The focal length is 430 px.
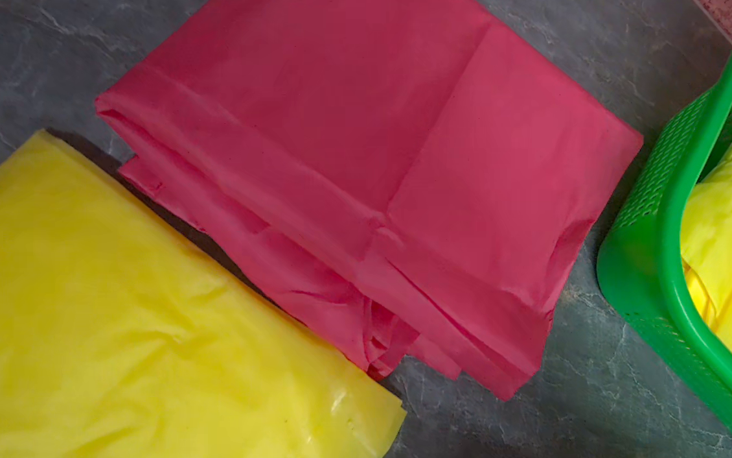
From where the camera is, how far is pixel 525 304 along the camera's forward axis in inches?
10.33

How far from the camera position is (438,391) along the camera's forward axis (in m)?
0.279

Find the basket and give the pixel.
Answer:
[648,261]

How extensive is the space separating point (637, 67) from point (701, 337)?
0.263 meters

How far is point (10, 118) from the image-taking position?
24.9 centimetres

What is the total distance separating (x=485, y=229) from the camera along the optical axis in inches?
10.18

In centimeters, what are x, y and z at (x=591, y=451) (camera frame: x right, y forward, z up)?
(16.9, 30.1, -15.6)

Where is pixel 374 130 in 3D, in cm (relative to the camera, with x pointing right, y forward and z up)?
(0.6, 24.4, 5.0)

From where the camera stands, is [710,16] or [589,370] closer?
[589,370]

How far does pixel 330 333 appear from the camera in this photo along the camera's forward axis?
240 mm

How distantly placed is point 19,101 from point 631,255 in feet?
1.211

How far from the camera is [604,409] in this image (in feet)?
1.017

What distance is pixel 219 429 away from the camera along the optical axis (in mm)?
227

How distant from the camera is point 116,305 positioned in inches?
8.92

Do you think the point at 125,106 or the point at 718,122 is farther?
the point at 718,122

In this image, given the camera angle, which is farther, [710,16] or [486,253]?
[710,16]

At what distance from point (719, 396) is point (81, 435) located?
1.299ft

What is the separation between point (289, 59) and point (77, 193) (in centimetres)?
12.1
